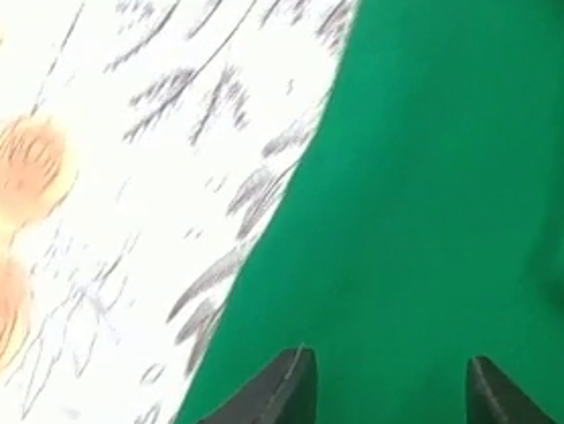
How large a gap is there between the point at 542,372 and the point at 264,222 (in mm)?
72

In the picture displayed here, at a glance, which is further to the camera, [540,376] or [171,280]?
[171,280]

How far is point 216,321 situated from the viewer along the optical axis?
0.19 meters

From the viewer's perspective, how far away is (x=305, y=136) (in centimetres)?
19.0

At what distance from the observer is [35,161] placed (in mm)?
211

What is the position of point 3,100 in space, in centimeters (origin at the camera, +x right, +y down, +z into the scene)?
(-7.1, -2.8, 21.8)

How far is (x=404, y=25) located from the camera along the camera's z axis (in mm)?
181

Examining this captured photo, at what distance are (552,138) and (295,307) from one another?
0.07m

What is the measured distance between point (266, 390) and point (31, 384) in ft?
0.32

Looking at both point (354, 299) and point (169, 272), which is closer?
point (354, 299)

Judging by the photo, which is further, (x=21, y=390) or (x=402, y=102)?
(x=21, y=390)

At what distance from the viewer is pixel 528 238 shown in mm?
164

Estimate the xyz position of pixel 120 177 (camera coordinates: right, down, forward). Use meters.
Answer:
(-0.039, -0.008, 0.203)

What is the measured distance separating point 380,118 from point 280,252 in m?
0.04

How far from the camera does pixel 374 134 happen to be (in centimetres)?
17.5

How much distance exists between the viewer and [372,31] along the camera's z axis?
0.18 m

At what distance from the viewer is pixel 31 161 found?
21.2 cm

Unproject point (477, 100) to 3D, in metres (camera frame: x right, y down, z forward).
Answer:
(0.043, -0.024, 0.172)

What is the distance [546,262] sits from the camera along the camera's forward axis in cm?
16.1

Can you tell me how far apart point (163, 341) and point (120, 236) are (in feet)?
0.09
